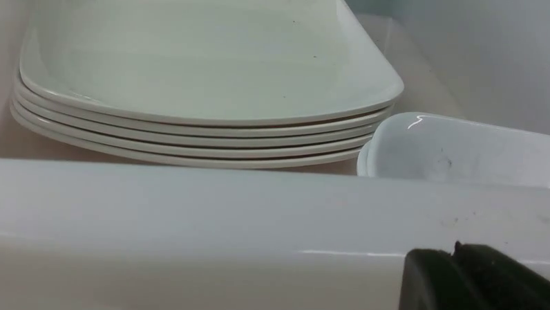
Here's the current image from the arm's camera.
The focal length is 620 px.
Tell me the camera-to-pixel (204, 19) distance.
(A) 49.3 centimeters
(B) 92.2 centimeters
(A)
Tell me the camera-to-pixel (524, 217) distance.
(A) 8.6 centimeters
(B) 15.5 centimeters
(B)
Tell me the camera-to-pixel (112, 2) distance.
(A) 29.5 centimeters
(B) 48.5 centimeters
(B)
